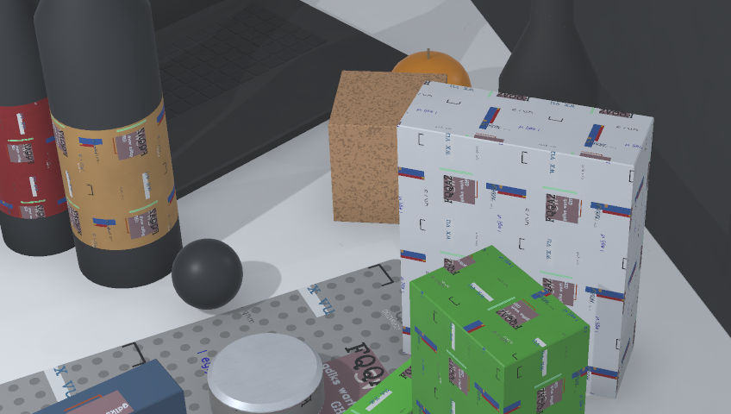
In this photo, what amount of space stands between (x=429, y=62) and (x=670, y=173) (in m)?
0.293

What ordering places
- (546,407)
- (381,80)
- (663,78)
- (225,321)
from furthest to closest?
(663,78) → (381,80) → (225,321) → (546,407)

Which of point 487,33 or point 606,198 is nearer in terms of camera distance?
point 606,198

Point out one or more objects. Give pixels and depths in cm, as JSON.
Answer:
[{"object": "ball", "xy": [207, 273], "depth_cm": 121.2}, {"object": "can", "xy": [266, 377], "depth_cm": 113.0}]

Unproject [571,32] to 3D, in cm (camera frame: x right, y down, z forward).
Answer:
(14.8, -12.6, 112.0)

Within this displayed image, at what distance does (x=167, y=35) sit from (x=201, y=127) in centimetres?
17.8

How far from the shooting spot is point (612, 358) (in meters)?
1.125

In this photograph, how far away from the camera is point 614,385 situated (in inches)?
44.87

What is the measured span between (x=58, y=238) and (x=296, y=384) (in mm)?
296

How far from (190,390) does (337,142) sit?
24.8 cm

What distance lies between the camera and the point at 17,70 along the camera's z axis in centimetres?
120.7

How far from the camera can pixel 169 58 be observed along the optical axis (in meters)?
1.546

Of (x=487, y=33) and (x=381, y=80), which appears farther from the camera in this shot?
(x=487, y=33)

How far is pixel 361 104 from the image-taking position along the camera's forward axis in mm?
1301

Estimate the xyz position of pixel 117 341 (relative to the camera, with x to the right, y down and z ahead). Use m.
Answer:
(-0.195, 0.105, 1.222)

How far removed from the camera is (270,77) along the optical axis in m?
1.510

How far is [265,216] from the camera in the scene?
1348 millimetres

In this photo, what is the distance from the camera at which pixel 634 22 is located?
1544 millimetres
